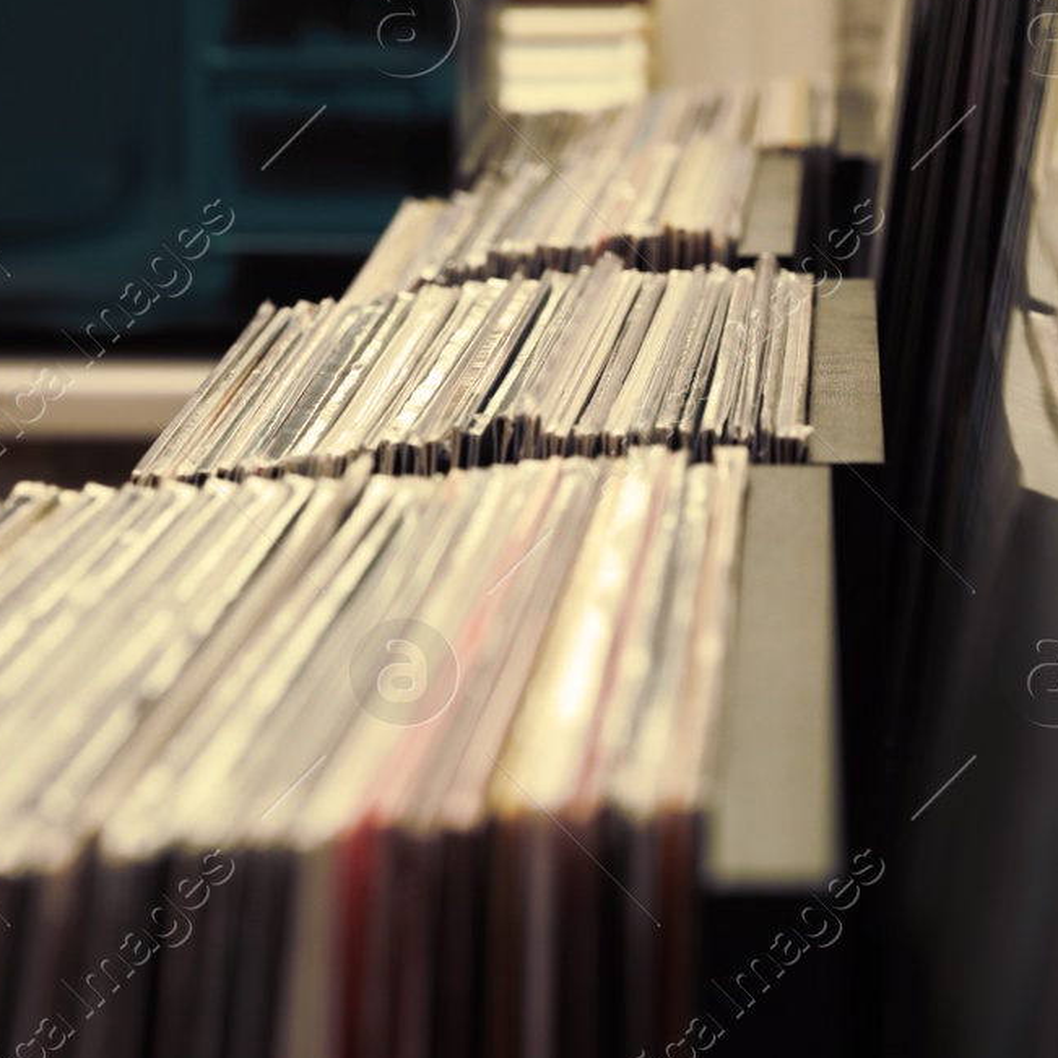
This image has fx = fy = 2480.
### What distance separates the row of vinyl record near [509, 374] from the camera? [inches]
39.0 in.

